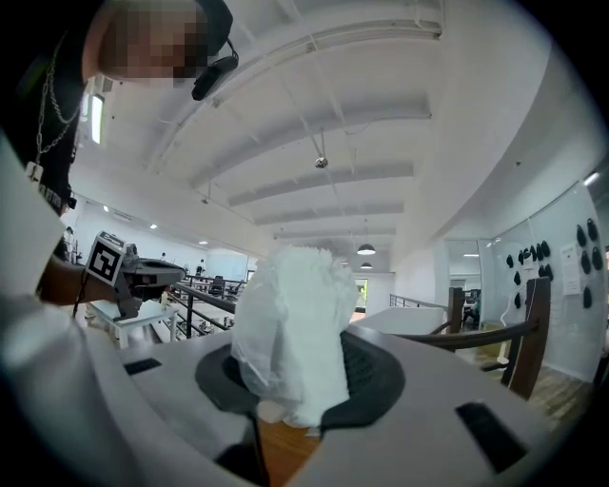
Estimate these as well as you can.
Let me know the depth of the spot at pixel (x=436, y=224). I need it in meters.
1.845 meters

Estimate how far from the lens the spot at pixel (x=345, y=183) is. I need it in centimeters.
322.8 centimeters

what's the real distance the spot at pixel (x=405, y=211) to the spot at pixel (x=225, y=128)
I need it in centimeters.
468.1 centimeters

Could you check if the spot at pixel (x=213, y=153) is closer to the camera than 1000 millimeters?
no

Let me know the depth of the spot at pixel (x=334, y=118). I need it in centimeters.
176.5 centimeters

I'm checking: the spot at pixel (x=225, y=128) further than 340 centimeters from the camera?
no

